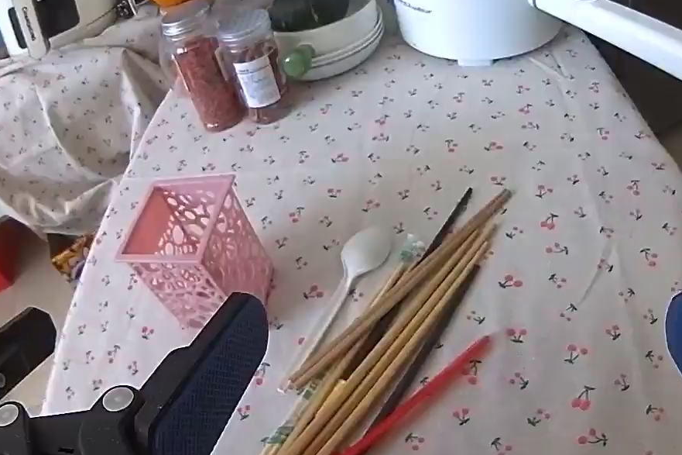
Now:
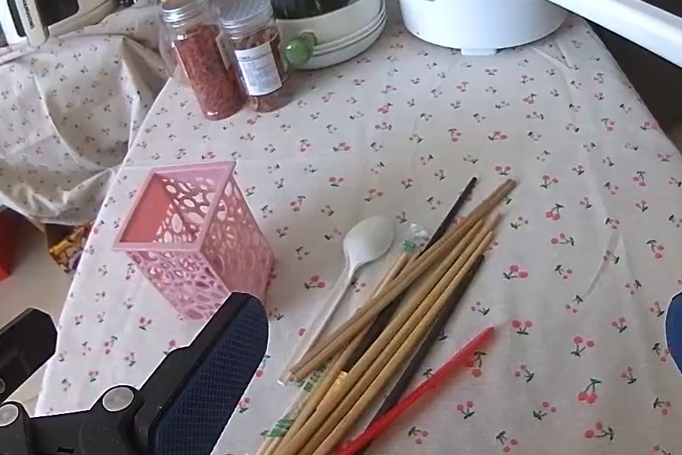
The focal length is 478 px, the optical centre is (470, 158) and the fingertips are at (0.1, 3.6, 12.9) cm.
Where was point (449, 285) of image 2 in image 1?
[445, 294]
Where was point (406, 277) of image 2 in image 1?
[402, 287]
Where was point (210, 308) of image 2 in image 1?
[210, 314]
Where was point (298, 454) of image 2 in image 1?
out of view
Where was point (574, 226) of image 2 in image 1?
[568, 236]
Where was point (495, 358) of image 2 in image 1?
[490, 366]
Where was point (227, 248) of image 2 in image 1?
[228, 259]
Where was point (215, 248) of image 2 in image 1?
[215, 259]
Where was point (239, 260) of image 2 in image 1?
[239, 272]
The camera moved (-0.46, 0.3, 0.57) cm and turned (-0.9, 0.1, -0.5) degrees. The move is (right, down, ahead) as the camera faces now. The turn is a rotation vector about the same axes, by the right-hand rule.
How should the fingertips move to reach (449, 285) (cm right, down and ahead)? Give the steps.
Match in image 1: (445, 294)
Lens distortion: small
Corrected for the turn = (445, 294) rotated by (0.9, -0.1, 0.5) degrees = (443, 286)
Shift in x = 443 - 449 = -6 px, too small to triangulate
Estimated depth ~ 32.8 cm
Right of the camera ~ -1.5 cm
Down from the camera ~ 8.9 cm
Offset = (right, down, depth) - fingertips = (-1.5, 8.9, 32.8) - (0.1, 3.6, 12.9) = (-1.6, 5.3, 19.9) cm
If I closed now, would that point be between the fingertips? no
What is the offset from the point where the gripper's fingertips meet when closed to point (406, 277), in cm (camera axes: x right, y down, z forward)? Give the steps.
Match in image 1: (402, 287)
Lens distortion: small
Corrected for the turn = (402, 287) rotated by (0.9, -0.1, 0.5) degrees = (400, 278)
Shift in x = 400 - 406 = -6 px, too small to triangulate
Estimated depth ~ 32.8 cm
Right of the camera ~ -4.6 cm
Down from the camera ~ 8.4 cm
Offset = (right, down, depth) - fingertips = (-4.6, 8.4, 32.8) - (0.1, 3.6, 12.9) = (-4.7, 4.8, 19.9) cm
If I closed now, would that point be between the fingertips? no
